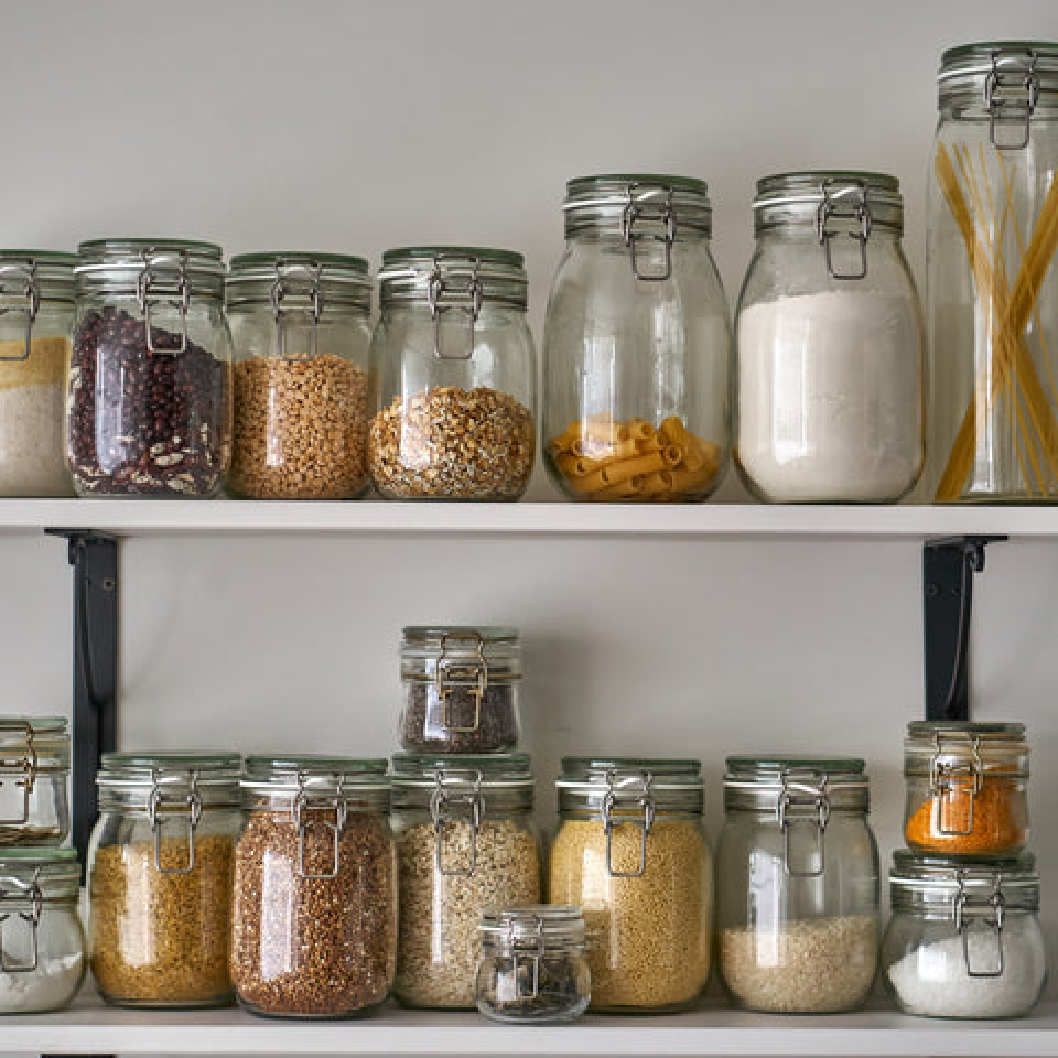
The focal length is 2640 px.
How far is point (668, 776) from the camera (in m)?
1.813
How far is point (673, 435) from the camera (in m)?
1.804
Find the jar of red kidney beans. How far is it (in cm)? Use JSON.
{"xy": [148, 369], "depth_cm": 176.9}
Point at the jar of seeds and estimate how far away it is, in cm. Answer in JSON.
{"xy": [314, 889], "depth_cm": 175.9}
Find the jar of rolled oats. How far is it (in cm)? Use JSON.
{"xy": [452, 375], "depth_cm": 180.8}
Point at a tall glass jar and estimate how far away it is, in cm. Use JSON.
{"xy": [635, 344], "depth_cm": 181.8}
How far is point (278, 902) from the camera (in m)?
1.760
